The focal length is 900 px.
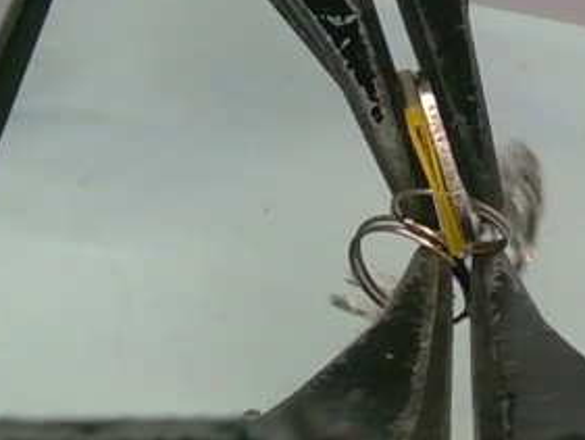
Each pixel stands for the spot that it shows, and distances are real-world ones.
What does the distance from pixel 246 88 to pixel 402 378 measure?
50.0 cm

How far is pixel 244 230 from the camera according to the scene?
0.501m

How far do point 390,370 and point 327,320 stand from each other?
0.379 metres

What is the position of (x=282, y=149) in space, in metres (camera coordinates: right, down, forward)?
(-0.004, -0.043, 0.549)

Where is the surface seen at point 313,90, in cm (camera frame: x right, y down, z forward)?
(1.5, -8.4, 58.9)

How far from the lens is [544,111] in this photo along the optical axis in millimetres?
615

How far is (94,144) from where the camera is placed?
52.7 cm

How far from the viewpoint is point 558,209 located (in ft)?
1.812

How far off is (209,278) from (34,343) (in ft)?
0.283

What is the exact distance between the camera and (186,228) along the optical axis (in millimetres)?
497

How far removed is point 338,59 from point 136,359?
1.102 ft

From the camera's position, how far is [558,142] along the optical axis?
1.958ft

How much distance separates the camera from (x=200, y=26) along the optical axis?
613 millimetres

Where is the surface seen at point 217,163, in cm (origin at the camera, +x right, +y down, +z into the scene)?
(-4.0, -3.3, 53.2)

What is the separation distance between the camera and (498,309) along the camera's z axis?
0.109 m

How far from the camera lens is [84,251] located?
47.8cm

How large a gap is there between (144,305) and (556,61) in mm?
373
